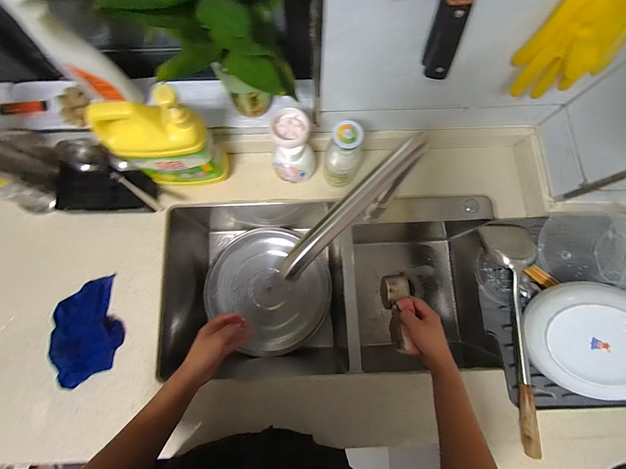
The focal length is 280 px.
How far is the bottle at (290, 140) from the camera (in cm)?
52.3
